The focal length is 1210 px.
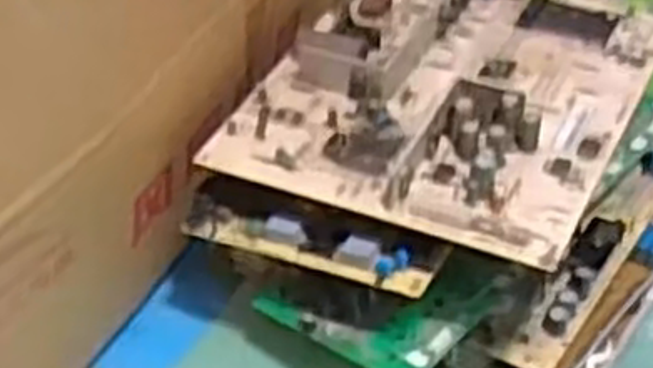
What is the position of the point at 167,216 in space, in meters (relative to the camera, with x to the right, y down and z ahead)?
(-0.089, 0.018, 0.688)

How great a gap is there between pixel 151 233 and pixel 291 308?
89 mm

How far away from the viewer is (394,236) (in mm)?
628

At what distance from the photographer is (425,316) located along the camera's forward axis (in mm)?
652

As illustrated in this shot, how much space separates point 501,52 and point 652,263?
165 millimetres

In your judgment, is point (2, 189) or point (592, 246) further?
point (592, 246)

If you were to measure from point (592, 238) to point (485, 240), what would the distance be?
0.469 ft

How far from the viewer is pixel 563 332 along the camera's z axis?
66.2 centimetres

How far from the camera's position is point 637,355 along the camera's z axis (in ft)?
2.30

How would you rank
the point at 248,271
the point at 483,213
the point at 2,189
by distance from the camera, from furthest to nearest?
the point at 248,271 → the point at 483,213 → the point at 2,189

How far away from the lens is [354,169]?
0.63 m

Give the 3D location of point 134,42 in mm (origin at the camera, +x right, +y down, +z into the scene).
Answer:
(-92, -67, 588)

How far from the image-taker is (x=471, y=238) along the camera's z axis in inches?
23.26

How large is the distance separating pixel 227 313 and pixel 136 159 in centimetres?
14.1

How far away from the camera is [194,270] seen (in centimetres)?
75.9

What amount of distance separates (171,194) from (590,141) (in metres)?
0.23

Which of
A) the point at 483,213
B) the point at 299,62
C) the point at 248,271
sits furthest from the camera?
the point at 248,271

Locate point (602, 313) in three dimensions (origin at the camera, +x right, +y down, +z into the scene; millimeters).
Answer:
(158, 74, 687)

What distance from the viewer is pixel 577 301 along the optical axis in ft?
2.21

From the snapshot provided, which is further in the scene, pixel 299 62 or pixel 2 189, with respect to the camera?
pixel 299 62

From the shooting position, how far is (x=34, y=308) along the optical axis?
23.88 inches

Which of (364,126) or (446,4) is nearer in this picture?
(364,126)

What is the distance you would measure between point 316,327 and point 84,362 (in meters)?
0.14
